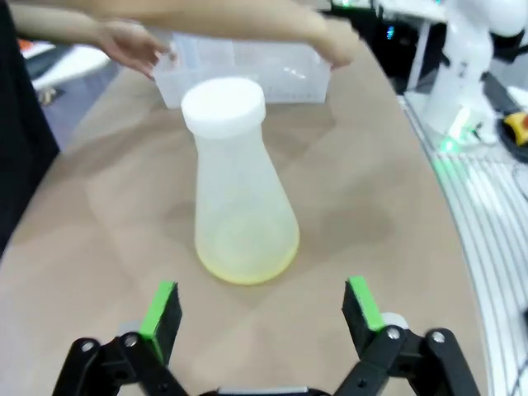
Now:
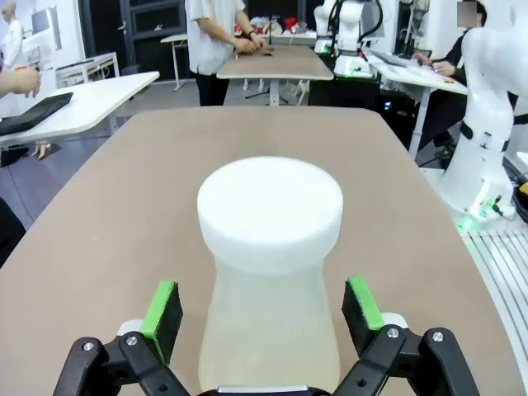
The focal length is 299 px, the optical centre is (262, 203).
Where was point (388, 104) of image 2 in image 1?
[390, 33]
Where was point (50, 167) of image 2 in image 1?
[57, 113]
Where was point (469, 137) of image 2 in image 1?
[447, 66]
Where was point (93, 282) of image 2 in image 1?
[112, 191]
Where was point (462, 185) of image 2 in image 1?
[442, 109]
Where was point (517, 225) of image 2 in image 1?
[499, 153]
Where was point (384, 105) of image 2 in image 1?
[386, 33]
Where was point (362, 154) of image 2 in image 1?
[341, 78]
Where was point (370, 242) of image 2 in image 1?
[337, 148]
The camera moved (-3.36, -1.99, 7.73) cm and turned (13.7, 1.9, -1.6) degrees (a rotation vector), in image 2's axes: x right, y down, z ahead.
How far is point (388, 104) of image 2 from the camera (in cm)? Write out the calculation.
Same point in image 1: (390, 33)
Lens distortion: too large to triangulate
Depth by eye ≈ 221.3 cm
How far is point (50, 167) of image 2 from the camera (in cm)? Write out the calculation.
Same point in image 1: (57, 113)
Lens distortion: too large to triangulate
Depth by eye ≈ 232.5 cm
